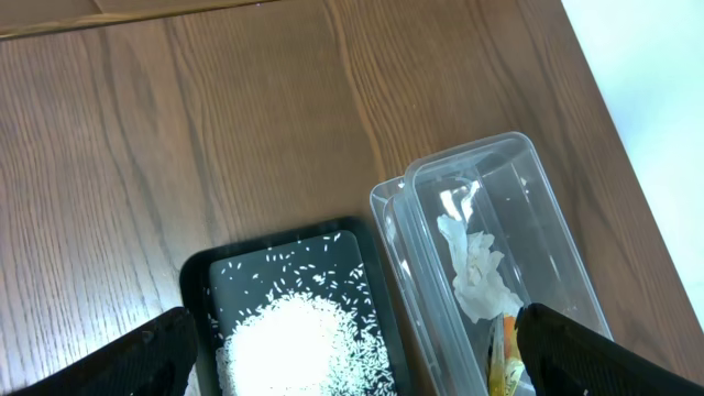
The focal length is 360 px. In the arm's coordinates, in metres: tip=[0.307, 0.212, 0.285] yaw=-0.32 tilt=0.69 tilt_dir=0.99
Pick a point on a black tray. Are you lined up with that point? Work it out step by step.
Black tray: at (199, 270)
Going straight down, the gripper lands at: (295, 286)
Gap right in the picture ≈ -0.098 m
Gap up in the picture ≈ 0.015 m
Picture right, in the arm's axes = (cos(yaw), sin(yaw)) = (cos(-0.32), sin(-0.32)) = (0.949, -0.315)
Picture up, in the arm's axes = (-sin(yaw), cos(yaw)) = (0.315, 0.949)
Move = gap right · picture right + gap up · picture up = -0.098 · (0.949, -0.315) + 0.015 · (0.315, 0.949) = (-0.088, 0.045) m
Target = tip + move = (0.307, 0.212) + (-0.088, 0.045) = (0.219, 0.257) m
Length of the move = √((-0.088)² + 0.045²) = 0.099 m
Lined up (within 0.02 m)? 0.099 ≥ 0.02, so no
